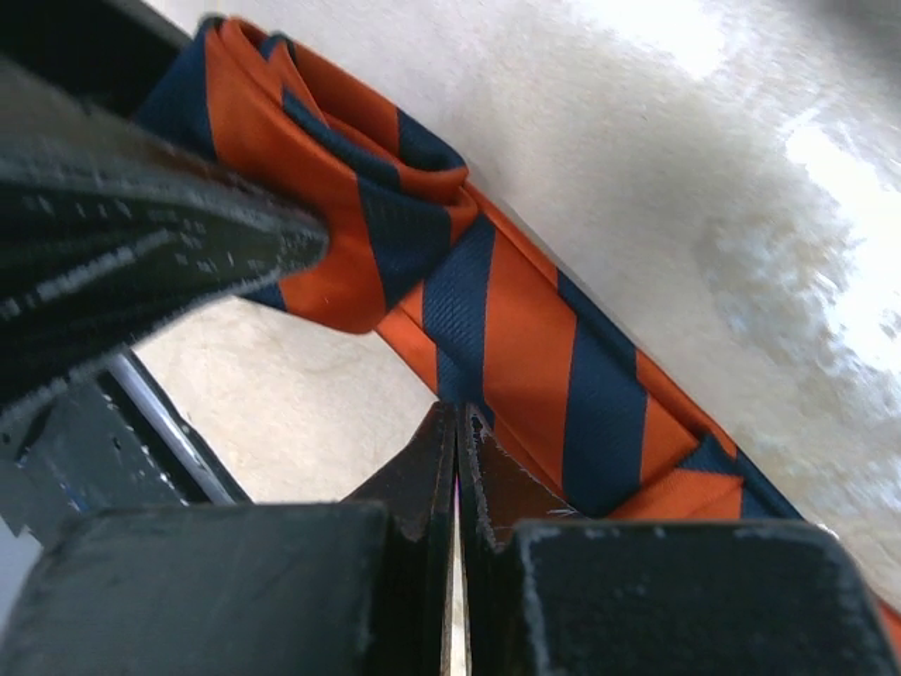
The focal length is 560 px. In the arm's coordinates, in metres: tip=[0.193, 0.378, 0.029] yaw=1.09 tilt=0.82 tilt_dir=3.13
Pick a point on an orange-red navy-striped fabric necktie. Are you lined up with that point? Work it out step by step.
Orange-red navy-striped fabric necktie: pixel (427, 266)
Where the gripper would land if lowered vertically: (471, 404)
Error right in the image ≈ -0.004 m
Error up in the image ≈ 0.040 m
Image right, in the arm's axes = (cos(yaw), sin(yaw)) = (cos(1.09), sin(1.09)) = (0.462, 0.887)
Image up, in the arm's axes = (-sin(yaw), cos(yaw)) = (-0.887, 0.462)
Move = error right * image right + error up * image up = -0.004 * (0.462, 0.887) + 0.040 * (-0.887, 0.462) = (-0.037, 0.015) m
New position = tip + move = (0.193, 0.378) + (-0.037, 0.015) = (0.156, 0.393) m
Length of the move = sqrt((-0.037)^2 + 0.015^2) = 0.040 m
Lined up (within 0.02 m)? 0.040 >= 0.02, so no
